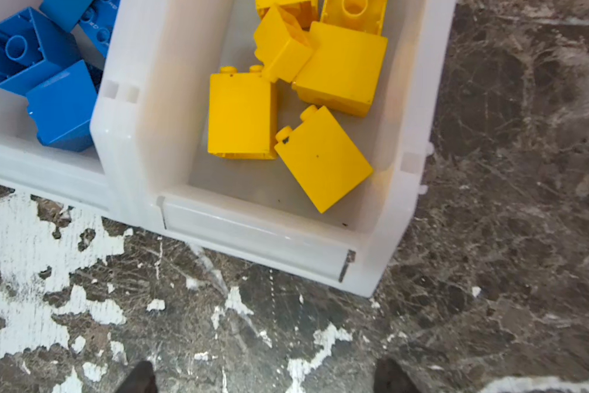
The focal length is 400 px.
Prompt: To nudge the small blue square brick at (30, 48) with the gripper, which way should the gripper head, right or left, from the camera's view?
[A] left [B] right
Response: A

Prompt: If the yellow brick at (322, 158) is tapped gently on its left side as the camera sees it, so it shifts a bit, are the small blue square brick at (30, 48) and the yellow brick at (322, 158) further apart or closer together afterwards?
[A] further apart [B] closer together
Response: A

